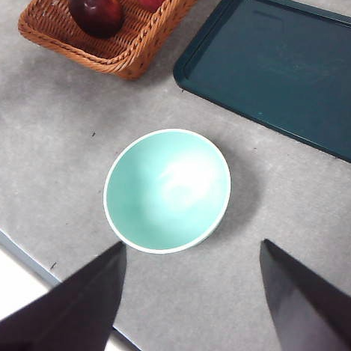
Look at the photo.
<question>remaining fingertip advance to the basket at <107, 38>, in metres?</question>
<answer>0.390</answer>
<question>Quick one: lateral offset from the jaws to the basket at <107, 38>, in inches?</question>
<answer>left by 4.5</answer>
